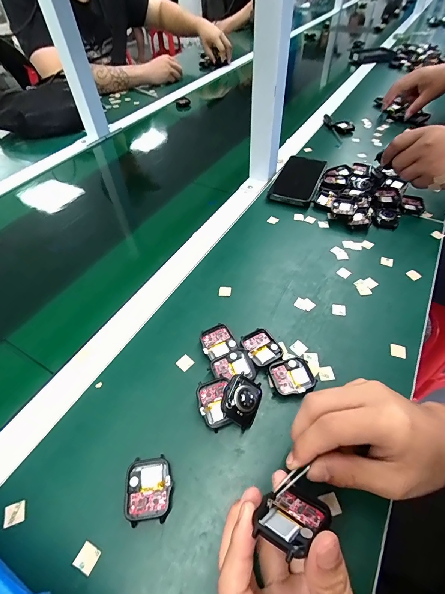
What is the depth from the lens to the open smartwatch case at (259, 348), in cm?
33.7
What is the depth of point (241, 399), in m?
0.285
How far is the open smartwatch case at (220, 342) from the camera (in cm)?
34.0
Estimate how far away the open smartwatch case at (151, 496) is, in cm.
25.6
